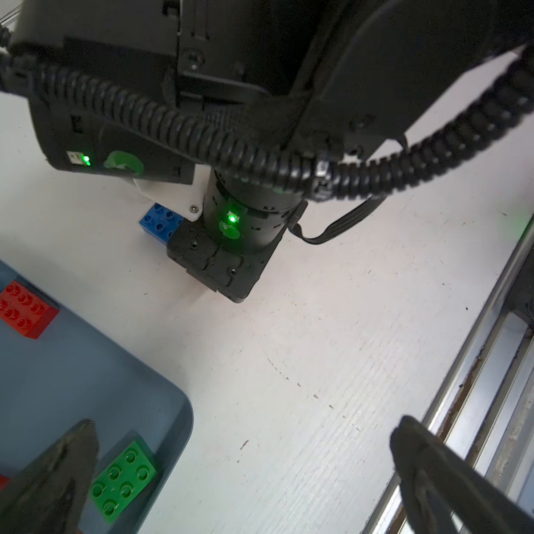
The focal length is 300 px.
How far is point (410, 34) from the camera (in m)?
0.065
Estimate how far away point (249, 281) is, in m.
0.202
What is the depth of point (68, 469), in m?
0.079
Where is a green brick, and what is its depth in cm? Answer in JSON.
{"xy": [129, 473], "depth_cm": 24.5}
